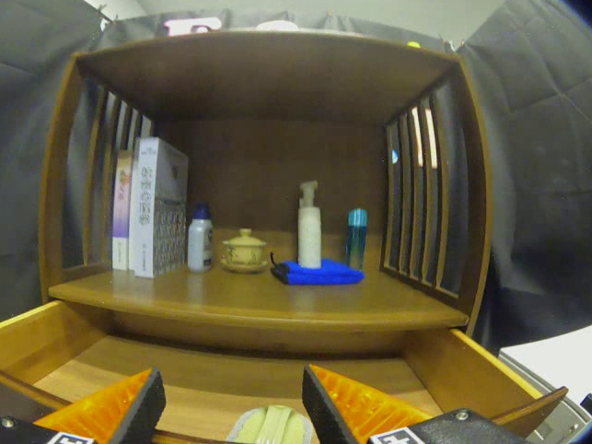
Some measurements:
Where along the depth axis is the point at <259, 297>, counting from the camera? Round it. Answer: ~37 centimetres
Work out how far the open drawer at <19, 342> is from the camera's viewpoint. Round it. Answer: ~19 centimetres
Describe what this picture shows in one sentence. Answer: A brown shelf unit holds two tall book-like boxes, a few bottles, a small lidded pot and a bright blue item, with an open drawer below and orange gripper fingers in front.
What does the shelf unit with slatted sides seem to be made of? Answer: It seems to be made of wood.
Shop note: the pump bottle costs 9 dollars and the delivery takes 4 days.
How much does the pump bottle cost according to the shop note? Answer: The pump bottle costs 9 dollars.
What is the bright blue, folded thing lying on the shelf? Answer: A folded cloth
